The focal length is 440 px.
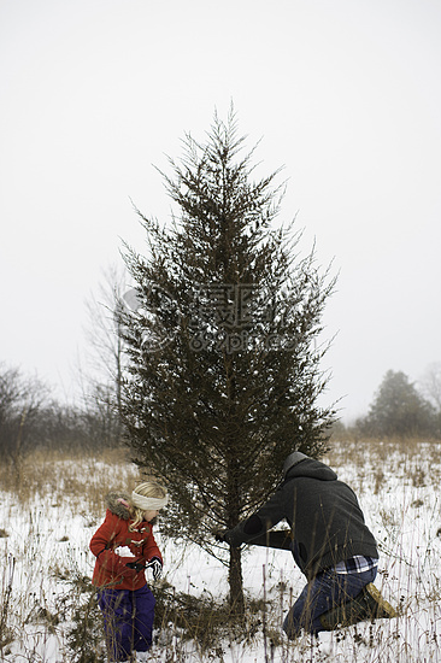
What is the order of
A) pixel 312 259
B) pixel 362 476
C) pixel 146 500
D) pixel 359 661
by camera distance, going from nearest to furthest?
pixel 359 661 → pixel 146 500 → pixel 312 259 → pixel 362 476

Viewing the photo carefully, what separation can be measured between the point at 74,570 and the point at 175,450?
91.5 inches

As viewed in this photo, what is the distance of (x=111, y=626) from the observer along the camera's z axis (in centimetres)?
323

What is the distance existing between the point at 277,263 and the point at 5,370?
15531mm

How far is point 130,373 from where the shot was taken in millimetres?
4354

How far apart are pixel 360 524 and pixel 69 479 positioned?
7.85 metres

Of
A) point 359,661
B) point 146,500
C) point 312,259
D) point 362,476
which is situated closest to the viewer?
point 359,661

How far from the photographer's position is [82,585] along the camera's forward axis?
4236mm

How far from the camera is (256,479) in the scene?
407cm

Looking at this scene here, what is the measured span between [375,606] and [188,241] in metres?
3.46

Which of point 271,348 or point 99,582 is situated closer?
point 99,582

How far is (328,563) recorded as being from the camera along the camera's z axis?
11.2 ft

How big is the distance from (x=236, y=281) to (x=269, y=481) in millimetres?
1897

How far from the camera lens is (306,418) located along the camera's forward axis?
169 inches

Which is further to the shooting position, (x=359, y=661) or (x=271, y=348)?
(x=271, y=348)

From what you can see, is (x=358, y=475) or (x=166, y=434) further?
(x=358, y=475)

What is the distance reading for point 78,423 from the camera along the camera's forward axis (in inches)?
768

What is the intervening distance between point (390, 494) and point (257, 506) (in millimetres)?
4338

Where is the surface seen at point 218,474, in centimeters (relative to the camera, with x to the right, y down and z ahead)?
(-2, 133, 415)

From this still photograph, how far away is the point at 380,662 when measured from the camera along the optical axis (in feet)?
9.02

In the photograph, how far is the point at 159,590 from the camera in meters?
4.13

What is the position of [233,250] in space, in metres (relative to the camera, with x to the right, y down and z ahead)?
(0.12, -0.80, 4.31)

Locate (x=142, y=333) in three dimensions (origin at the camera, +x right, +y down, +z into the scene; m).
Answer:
(-0.76, 0.01, 4.30)
